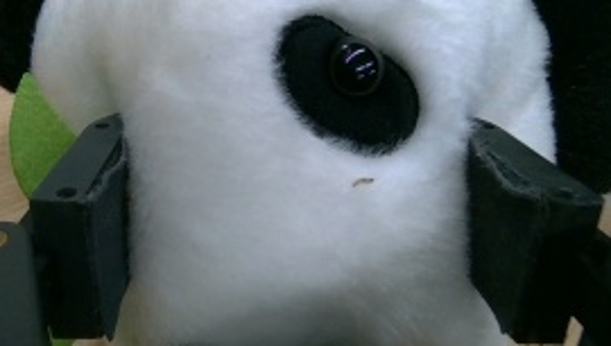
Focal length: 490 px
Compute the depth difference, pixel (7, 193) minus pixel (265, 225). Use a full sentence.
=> From the viewpoint, pixel (7, 193) is farther than pixel (265, 225) by approximately 62mm.
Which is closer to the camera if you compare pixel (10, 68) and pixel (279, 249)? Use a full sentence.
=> Weighing pixel (10, 68) against pixel (279, 249) for camera distance, the nearer is pixel (279, 249).
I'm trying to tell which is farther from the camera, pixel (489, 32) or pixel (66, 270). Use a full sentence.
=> Out of pixel (489, 32) and pixel (66, 270), the one further from the camera is pixel (489, 32).
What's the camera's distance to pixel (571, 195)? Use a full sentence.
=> The estimated depth of pixel (571, 195) from the camera is 70mm.
